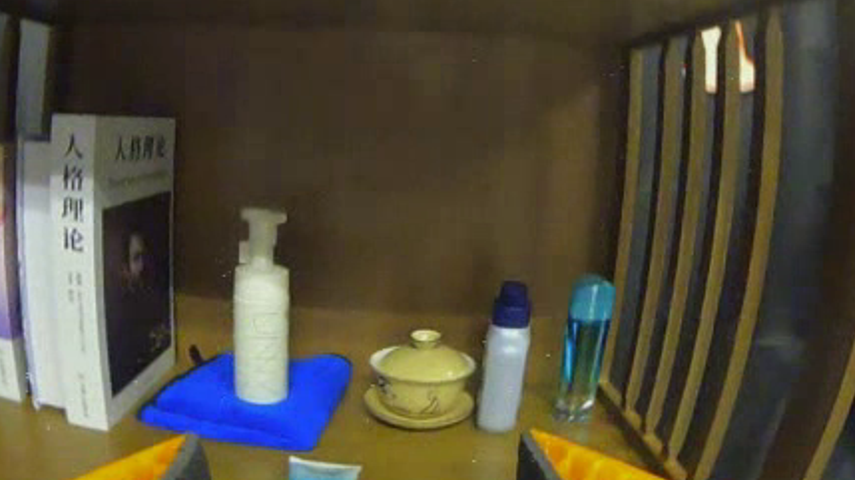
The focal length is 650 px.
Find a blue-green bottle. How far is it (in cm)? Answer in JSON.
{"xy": [586, 345], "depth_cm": 47.2}
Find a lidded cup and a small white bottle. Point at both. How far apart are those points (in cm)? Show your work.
Lidded cup: pixel (425, 375), depth ≈ 45.7 cm
Small white bottle: pixel (501, 359), depth ≈ 45.4 cm
Offset across the image ≈ 5.7 cm
Depth offset = 45.7 − 45.4 = 0.3 cm
Straight-line distance = √(offset across the image² + depth offset²) = √(5.7² + 0.3²) = 5.7 cm
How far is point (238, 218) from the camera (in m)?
0.58
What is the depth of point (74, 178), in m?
0.41
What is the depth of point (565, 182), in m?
0.55
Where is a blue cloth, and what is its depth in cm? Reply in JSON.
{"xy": [244, 399], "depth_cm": 47.0}
